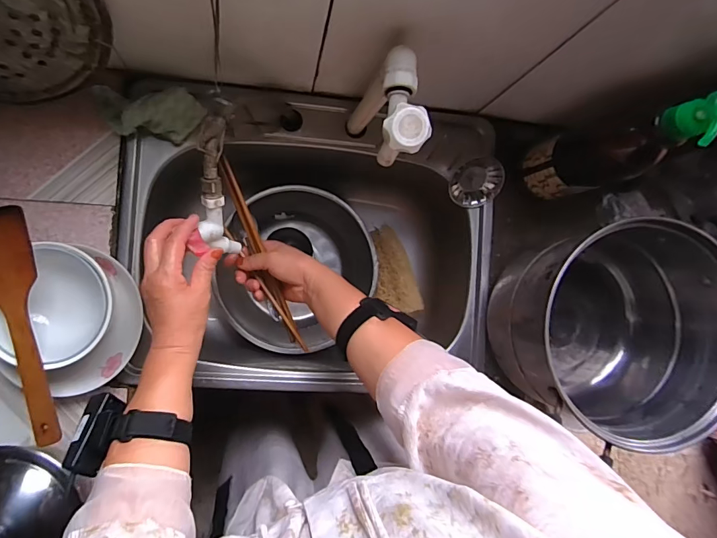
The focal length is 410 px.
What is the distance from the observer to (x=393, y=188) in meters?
0.770

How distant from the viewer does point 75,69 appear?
45.1cm

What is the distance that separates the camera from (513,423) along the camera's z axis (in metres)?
0.324

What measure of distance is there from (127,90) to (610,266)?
76.2 centimetres

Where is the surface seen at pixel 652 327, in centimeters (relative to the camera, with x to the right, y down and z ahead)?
(43.5, 8.8, 66.2)

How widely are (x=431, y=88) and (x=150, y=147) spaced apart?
0.398 metres

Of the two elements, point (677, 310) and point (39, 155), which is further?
point (677, 310)

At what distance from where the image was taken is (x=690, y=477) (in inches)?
70.62

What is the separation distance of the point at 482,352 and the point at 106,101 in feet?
2.088

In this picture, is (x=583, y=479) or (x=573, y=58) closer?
(x=583, y=479)

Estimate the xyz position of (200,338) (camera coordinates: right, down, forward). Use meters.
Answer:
(-0.166, 0.073, 0.407)

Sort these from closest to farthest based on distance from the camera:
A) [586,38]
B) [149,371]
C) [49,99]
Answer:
[149,371] < [49,99] < [586,38]

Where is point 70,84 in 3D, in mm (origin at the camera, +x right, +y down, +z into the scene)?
(-363, -233, 472)

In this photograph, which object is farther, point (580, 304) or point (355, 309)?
point (580, 304)

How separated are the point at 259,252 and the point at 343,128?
0.224 m

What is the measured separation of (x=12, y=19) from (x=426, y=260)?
64.7 cm

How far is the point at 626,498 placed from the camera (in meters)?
0.276

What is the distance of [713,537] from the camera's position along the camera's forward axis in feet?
6.024

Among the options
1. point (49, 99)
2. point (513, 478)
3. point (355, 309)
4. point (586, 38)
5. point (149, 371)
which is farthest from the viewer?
point (586, 38)

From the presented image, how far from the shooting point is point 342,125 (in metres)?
0.597

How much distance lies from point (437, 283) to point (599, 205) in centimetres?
27.7

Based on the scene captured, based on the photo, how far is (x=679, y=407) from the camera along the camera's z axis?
1.876 feet

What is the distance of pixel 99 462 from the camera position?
33.3 cm
